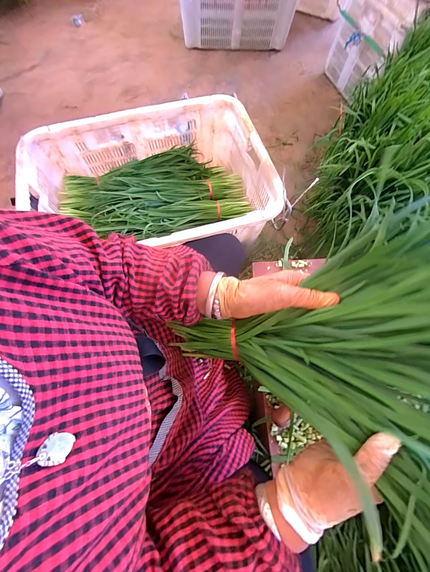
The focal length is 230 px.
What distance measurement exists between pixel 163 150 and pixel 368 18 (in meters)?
1.18

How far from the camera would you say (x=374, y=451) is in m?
0.25

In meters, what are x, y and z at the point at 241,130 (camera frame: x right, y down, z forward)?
(0.086, -0.516, 0.749)

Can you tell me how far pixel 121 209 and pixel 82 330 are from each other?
0.57m

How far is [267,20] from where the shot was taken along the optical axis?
1286 mm

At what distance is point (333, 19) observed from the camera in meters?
1.60

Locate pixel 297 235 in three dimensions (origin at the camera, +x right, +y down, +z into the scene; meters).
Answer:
(0.356, -0.226, 1.018)

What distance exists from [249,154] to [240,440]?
31.40 inches

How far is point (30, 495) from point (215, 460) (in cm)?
31.4

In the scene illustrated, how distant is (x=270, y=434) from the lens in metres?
0.48

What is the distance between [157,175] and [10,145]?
3.087 feet

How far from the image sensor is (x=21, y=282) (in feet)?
0.61

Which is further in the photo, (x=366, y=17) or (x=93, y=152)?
(x=366, y=17)

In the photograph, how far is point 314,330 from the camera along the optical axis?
0.933 ft

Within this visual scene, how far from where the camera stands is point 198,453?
0.40 meters

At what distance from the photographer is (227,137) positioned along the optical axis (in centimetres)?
85.2

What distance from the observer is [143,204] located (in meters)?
0.72

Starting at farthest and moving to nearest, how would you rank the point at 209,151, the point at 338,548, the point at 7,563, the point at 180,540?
the point at 209,151, the point at 338,548, the point at 180,540, the point at 7,563

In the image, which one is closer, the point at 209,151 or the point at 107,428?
the point at 107,428

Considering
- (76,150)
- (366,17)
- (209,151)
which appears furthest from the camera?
(366,17)

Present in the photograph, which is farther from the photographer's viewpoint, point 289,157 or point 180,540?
point 289,157

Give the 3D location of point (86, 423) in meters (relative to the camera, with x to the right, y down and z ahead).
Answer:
(-0.111, 0.116, 0.203)

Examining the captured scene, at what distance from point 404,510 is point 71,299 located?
374 mm
